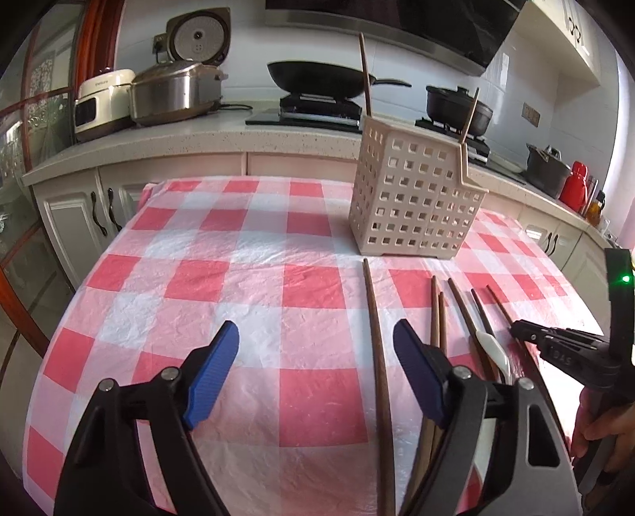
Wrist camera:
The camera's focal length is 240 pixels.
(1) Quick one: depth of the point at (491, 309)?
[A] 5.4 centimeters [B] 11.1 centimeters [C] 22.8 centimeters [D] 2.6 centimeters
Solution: C
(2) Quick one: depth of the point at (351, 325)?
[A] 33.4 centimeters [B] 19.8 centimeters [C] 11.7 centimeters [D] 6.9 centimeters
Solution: B
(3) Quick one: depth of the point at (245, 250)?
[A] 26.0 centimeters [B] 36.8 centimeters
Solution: A
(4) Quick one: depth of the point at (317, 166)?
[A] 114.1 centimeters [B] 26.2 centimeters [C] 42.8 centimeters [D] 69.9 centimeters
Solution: C
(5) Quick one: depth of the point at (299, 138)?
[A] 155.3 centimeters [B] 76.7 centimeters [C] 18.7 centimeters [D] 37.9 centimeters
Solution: D
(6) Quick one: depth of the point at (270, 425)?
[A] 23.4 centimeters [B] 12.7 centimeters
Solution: B
